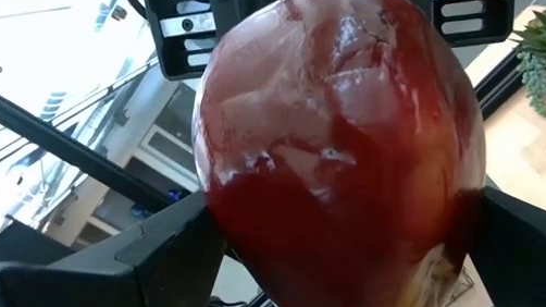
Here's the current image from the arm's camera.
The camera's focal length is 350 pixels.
does the dark red apple at <340, 134> fall within 7.4 cm of gripper tips
True or false?

True

